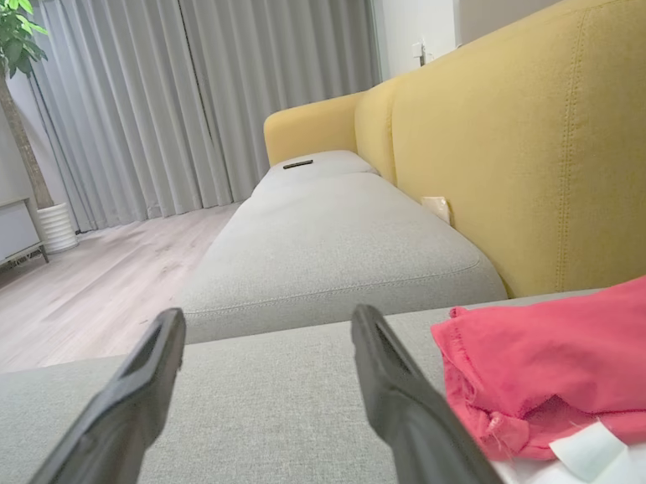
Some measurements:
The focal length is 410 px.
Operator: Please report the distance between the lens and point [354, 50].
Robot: 3.61 m
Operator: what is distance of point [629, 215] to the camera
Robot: 0.56 m
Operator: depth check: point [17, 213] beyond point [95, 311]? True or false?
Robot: true
